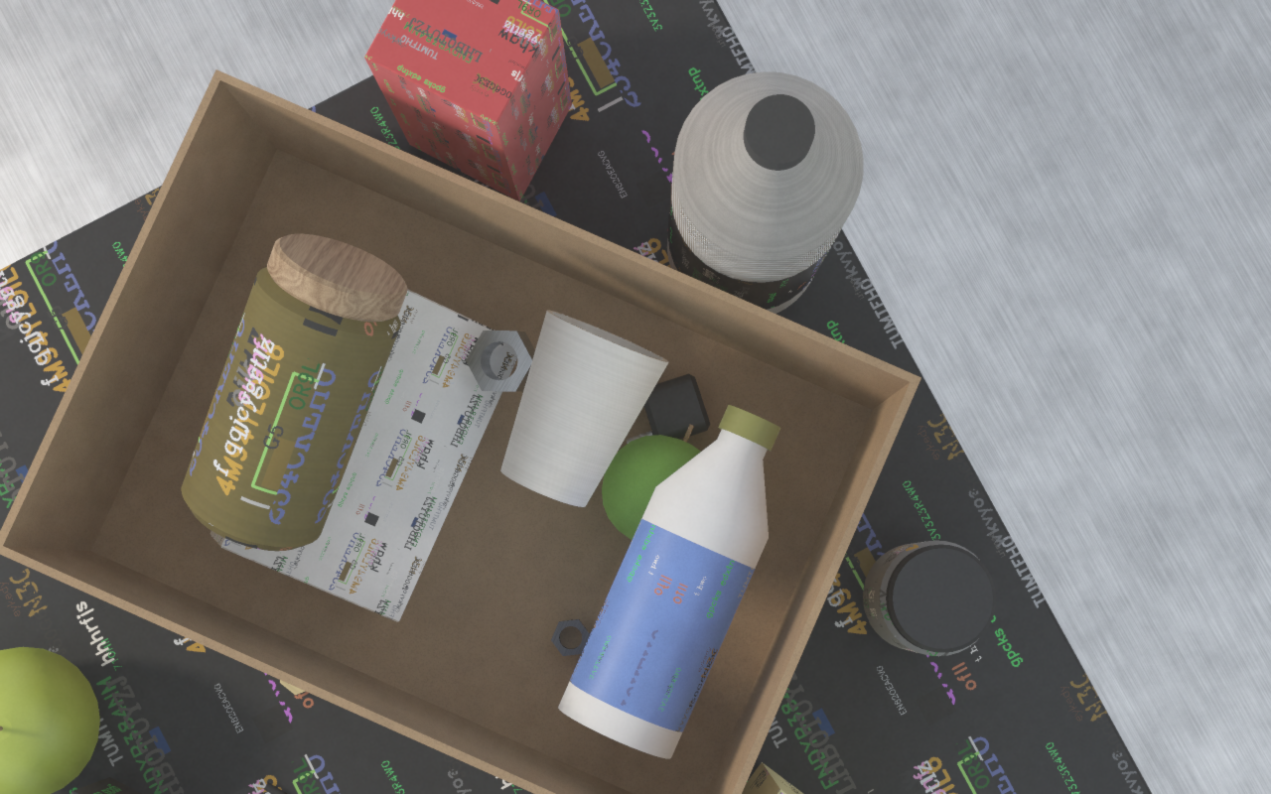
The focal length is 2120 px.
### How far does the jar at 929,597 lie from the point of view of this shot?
The jar at 929,597 is at a depth of 42.9 in.

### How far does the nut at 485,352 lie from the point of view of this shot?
The nut at 485,352 is at a depth of 44.3 in.

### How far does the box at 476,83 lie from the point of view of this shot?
The box at 476,83 is at a depth of 40.0 in.

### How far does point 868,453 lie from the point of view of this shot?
Point 868,453 is at a depth of 43.4 in.

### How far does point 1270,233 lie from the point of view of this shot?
Point 1270,233 is at a depth of 80.7 in.

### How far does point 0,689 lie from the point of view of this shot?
Point 0,689 is at a depth of 44.2 in.

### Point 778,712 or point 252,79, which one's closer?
Looking at point 252,79 and point 778,712, the camera sits closer to point 778,712.

